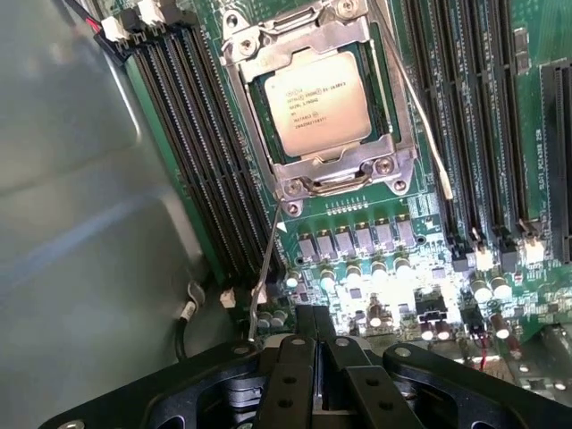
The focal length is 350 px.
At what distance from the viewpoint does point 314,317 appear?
0.137m

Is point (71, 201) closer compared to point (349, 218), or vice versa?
point (71, 201)

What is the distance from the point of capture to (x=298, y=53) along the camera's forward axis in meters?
0.155

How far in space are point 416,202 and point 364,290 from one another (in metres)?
0.060

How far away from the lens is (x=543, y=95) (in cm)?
14.8

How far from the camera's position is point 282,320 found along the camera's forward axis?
0.220 m

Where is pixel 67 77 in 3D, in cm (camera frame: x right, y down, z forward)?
(-9.4, -6.1, 15.0)

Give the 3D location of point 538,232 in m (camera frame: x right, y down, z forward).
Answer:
(0.123, 0.007, 0.169)

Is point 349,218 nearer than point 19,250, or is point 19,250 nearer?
point 19,250

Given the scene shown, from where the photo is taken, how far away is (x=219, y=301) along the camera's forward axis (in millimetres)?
227

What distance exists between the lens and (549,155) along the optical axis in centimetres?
15.5

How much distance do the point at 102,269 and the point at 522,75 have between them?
197mm

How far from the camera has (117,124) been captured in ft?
0.568

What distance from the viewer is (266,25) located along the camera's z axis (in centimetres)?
15.6

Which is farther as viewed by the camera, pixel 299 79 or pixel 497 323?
pixel 497 323

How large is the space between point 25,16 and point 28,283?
0.342ft

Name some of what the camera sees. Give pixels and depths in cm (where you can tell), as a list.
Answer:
- small square silver cpu (320,101): 16.0 cm
- thin wire lever (266,268)
- green motherboard (528,144): 15.7 cm

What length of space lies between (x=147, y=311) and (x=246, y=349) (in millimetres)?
90
